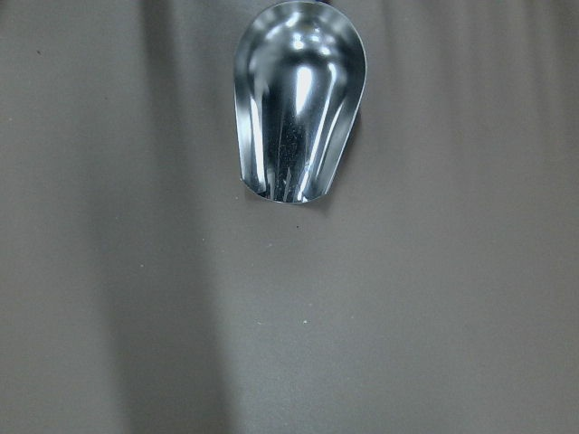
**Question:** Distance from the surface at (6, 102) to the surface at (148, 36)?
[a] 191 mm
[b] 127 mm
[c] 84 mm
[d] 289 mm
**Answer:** [b]

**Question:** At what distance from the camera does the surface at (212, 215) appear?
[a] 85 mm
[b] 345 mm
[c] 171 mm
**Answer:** [b]

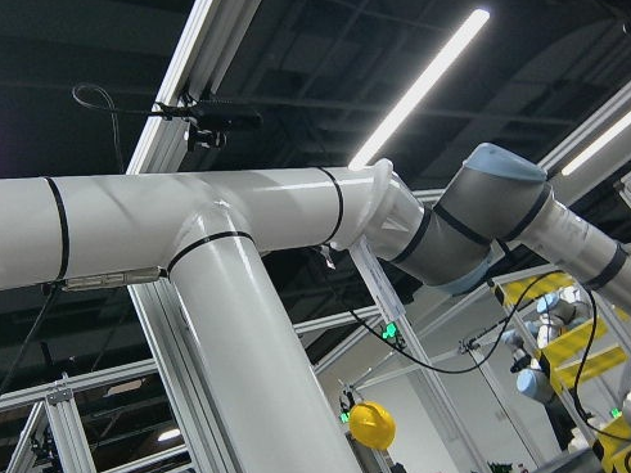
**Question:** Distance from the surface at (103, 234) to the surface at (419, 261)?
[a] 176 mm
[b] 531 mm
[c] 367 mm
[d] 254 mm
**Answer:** [b]

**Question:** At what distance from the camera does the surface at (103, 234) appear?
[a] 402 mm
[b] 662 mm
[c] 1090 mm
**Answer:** [b]

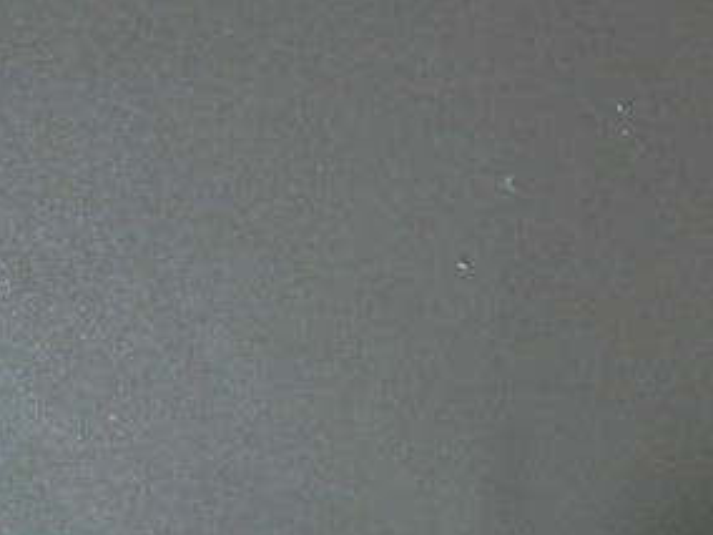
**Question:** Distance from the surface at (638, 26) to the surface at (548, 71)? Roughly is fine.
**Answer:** 18 mm.

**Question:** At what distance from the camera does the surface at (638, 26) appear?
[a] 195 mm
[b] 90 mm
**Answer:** [a]

